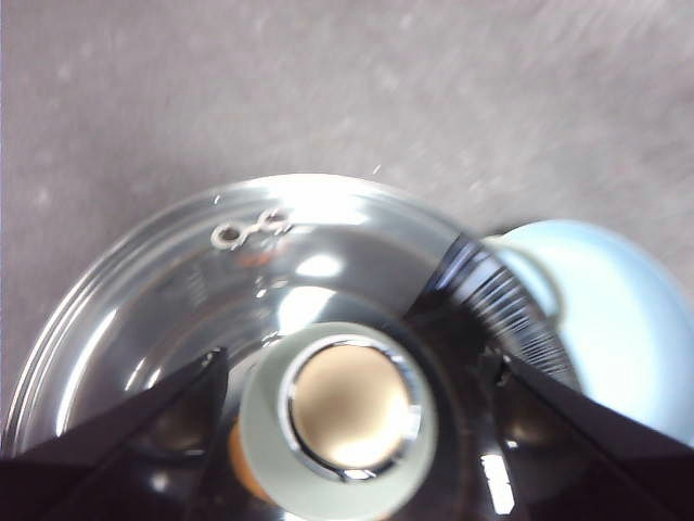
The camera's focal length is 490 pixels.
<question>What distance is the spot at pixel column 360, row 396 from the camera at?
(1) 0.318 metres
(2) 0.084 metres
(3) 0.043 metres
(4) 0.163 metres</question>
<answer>(4)</answer>
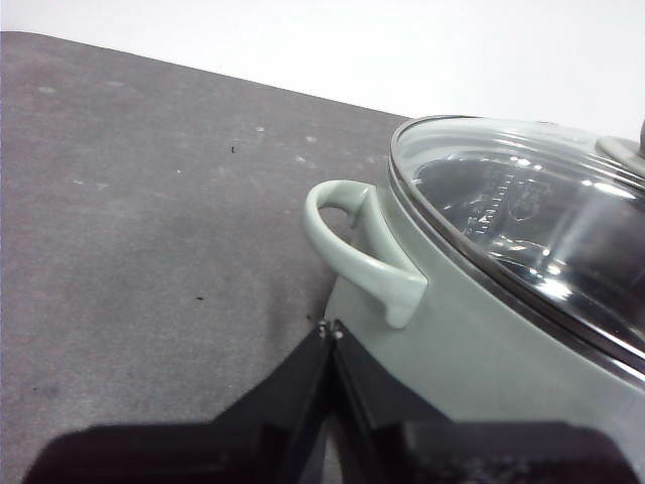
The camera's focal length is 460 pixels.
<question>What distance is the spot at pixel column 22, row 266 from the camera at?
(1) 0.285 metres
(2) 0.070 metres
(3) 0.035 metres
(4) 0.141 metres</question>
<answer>(1)</answer>
